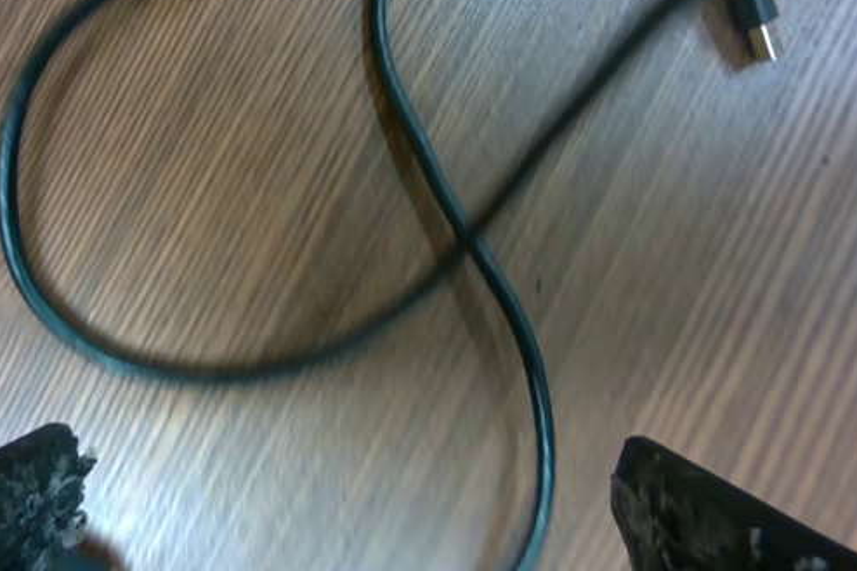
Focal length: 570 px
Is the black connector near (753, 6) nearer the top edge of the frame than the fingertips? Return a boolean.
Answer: True.
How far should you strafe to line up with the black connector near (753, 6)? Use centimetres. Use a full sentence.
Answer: Measured sideways from the fingers, the position of the black connector near (753, 6) is 13.7 centimetres to the right.
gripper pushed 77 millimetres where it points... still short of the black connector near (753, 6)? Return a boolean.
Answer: true
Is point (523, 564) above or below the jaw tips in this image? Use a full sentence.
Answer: Point (523, 564) appears below the jaw tips in the image.
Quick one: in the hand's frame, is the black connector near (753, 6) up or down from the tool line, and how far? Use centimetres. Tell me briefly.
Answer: You'd move 6.6 centimetres up.
